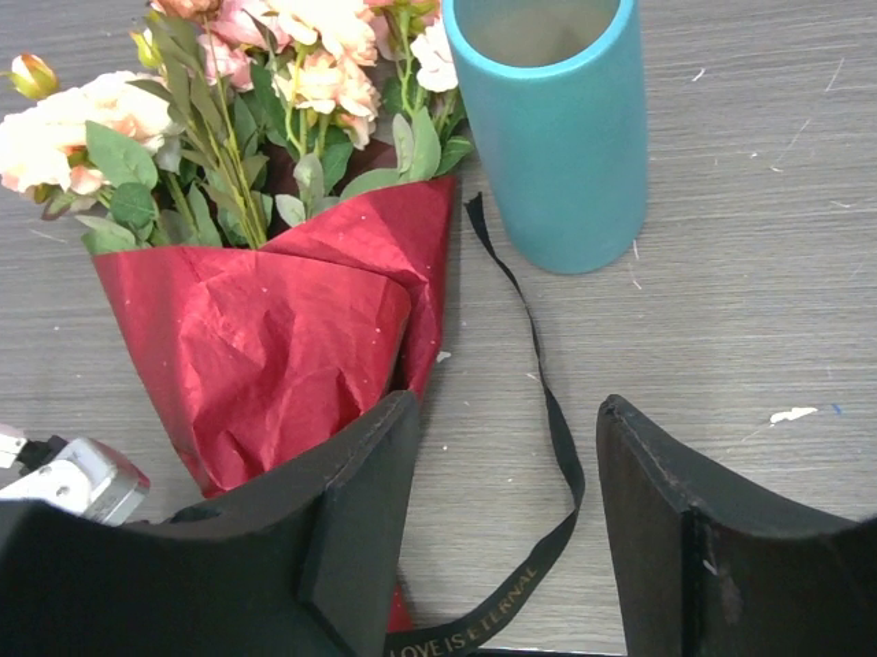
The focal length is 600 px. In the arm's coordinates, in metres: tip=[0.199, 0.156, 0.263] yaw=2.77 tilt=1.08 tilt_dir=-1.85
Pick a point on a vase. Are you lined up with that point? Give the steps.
Vase: pixel (558, 137)
Spot straight below the gripper: (572, 435)
Offset right in the picture ≈ 0.009 m, ignoring height (the point only appears left of the landing spot because of the viewpoint)
Offset up in the picture ≈ 0.114 m
Picture right, in the arm's axes = (cos(yaw), sin(yaw)) = (cos(2.77), sin(2.77)) = (-0.932, 0.363)
Picture up, in the arm's axes = (-sin(yaw), cos(yaw)) = (-0.363, -0.932)
Move = offset right × picture right + offset up × picture up = 0.009 × (-0.932, 0.363) + 0.114 × (-0.363, -0.932) = (-0.050, -0.103) m
Goal = tip + move = (0.199, 0.156) + (-0.050, -0.103) = (0.149, 0.053) m
Length of the move = √((-0.050)² + (-0.103)²) = 0.114 m
Lined up (within 0.02 m)? 0.114 ≥ 0.02, so no
